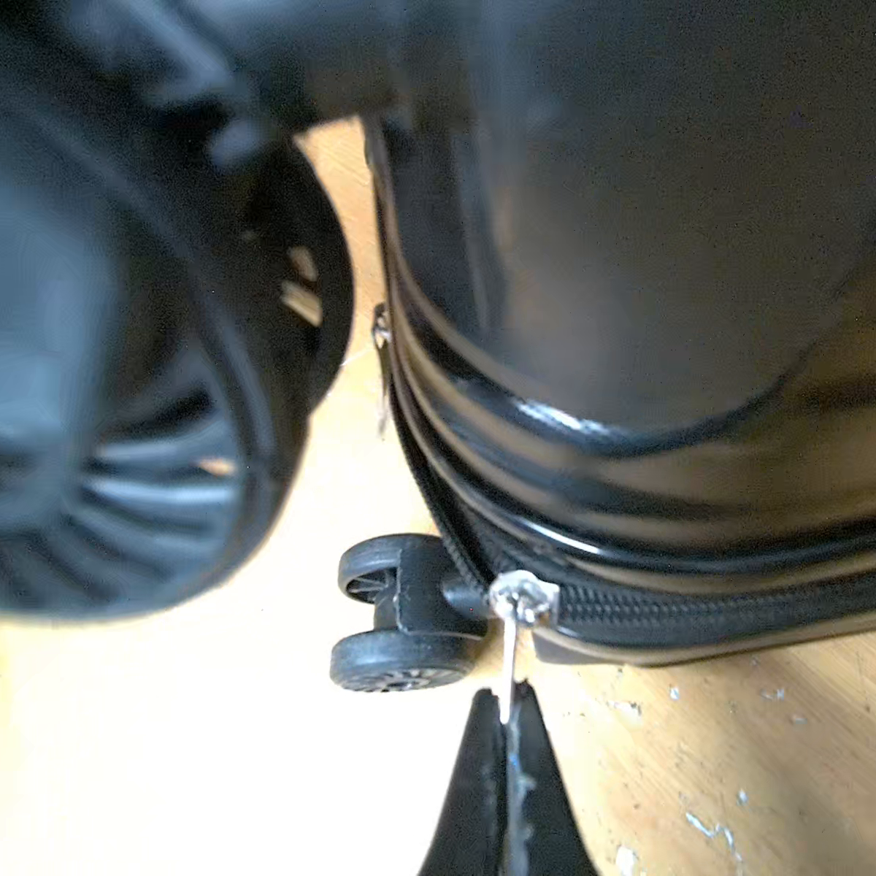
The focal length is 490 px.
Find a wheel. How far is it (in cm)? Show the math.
Pixel: (380, 661)
Edges: (331, 660), (475, 660)
Size in the image = 475 − 331 = 144 px
Physical size ≈ 4.7 cm
Depth = focal length × physical size / size in the image = 490 × 4.7 / 144 = 16.0 cm
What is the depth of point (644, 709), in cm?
17.9
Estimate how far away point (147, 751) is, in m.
0.204
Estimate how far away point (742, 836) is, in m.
0.156
